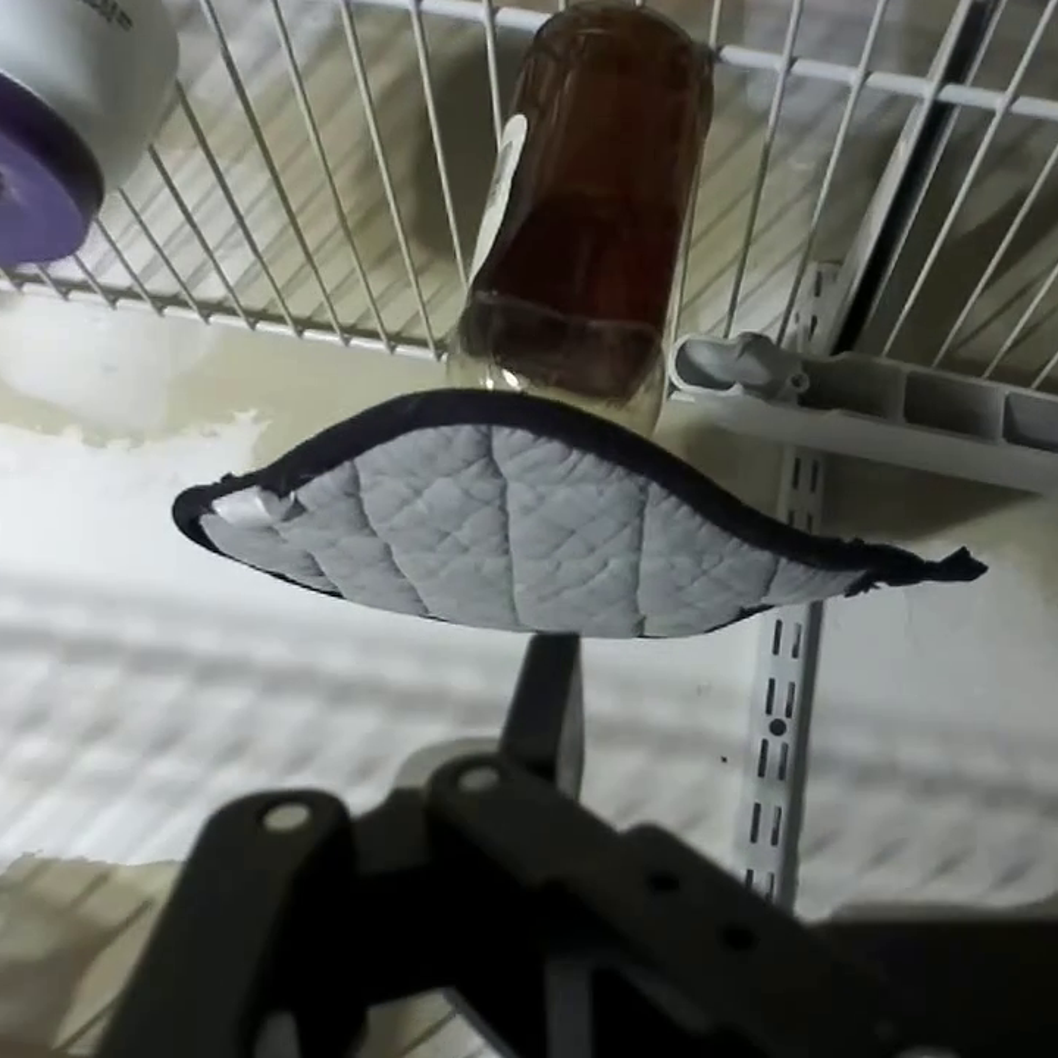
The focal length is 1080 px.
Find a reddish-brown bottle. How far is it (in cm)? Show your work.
Position in the image: (607, 177)
Endpoints: (494, 183), (684, 226)
Apparent size = √((684 - 494)² + (226 - 183)²) = 195 px
Real size ≈ 6.3 cm
Distance from the camera = focal length · real size / apparent size = 1080 · 6.3 / 195 = 34.9 cm
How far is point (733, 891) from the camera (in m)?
0.091
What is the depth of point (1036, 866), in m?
0.548
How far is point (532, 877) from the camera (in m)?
0.096
